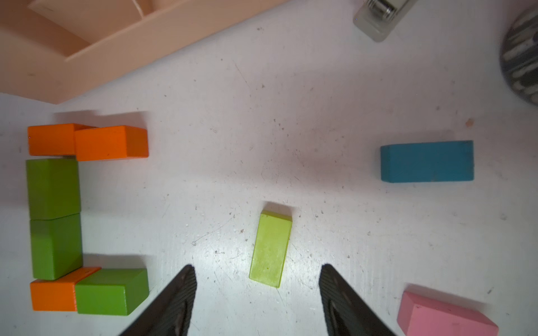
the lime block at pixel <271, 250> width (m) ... 0.030
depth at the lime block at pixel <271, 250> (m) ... 0.174
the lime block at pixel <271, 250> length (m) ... 0.062
